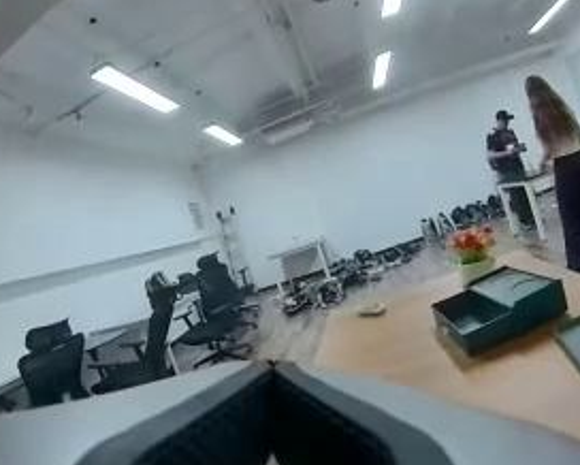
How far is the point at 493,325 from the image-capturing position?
0.633m

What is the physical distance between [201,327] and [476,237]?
283.5 cm

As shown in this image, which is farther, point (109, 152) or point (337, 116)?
point (337, 116)

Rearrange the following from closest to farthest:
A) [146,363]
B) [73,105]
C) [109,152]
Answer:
1. [146,363]
2. [73,105]
3. [109,152]

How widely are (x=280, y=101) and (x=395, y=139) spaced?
2.251 metres

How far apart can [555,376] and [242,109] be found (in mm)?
5675

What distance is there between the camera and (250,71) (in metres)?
4.284

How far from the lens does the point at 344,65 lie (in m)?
5.272

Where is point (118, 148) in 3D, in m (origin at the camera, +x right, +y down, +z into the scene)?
(-2.570, -1.243, 4.352)

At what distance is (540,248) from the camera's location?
302.7 centimetres

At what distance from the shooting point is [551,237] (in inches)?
124.50

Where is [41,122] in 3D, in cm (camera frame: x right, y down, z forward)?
(-275.6, -118.9, 289.3)

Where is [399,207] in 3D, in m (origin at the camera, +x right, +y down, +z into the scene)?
(2.020, -0.437, 5.761)

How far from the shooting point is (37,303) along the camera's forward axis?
264.3 cm

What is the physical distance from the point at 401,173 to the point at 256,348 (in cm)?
406.1

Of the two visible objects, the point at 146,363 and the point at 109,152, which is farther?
the point at 109,152

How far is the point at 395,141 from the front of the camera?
5651mm

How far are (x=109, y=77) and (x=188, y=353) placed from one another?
10.617 ft

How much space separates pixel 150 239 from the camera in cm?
460.4

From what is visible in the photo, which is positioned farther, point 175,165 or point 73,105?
point 175,165

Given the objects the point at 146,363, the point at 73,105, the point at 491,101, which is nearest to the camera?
the point at 146,363

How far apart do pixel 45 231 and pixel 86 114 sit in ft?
5.043

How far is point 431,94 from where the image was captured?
5.467 meters
